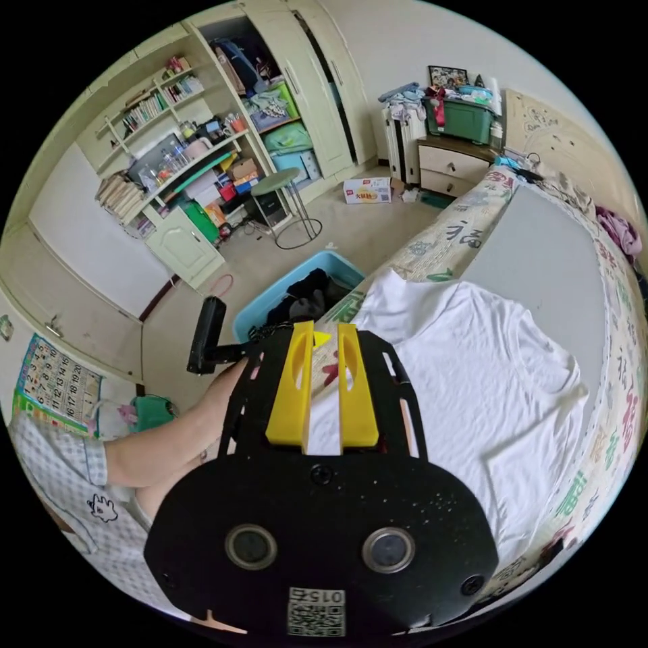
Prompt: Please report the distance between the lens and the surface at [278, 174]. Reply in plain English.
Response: Relative to the camera, the surface at [278, 174] sits at a depth of 1.12 m.

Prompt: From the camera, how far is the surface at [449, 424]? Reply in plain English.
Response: The surface at [449, 424] sits 0.23 m from the camera.

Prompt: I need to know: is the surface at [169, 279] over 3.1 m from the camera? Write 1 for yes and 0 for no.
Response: 0

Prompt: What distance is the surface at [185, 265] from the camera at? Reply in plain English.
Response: From where the picture was taken, the surface at [185, 265] is about 1.46 m away.

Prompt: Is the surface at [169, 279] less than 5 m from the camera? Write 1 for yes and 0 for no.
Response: 1

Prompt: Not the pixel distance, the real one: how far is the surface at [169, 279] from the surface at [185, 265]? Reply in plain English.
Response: The surface at [169, 279] and the surface at [185, 265] are 0.78 m apart.

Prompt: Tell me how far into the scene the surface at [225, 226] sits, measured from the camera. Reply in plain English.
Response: Relative to the camera, the surface at [225, 226] sits at a depth of 1.91 m.

